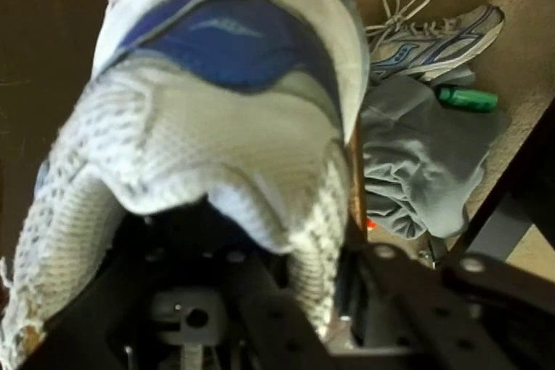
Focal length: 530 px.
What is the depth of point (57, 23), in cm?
20.2
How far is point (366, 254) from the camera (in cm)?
12.8
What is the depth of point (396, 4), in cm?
87.7
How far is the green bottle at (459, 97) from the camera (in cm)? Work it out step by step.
Real size ≈ 11.0 cm
Edges: (436, 93), (496, 105)
Size in pixels = √((496 - 436)² + (105 - 93)²) = 61 px
Depth = focal length · real size / size in pixels = 530 · 11.0 / 61 = 95.6 cm
